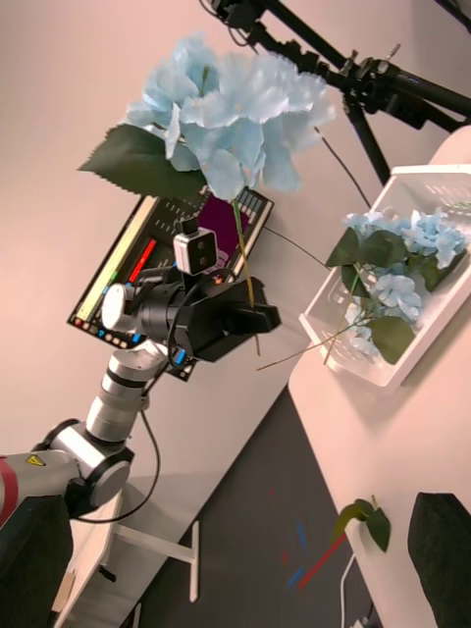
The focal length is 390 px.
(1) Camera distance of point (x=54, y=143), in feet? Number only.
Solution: 6.6
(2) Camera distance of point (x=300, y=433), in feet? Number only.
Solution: 7.6
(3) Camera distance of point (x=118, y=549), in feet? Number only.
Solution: 9.9
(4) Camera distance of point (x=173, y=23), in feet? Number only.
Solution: 6.3
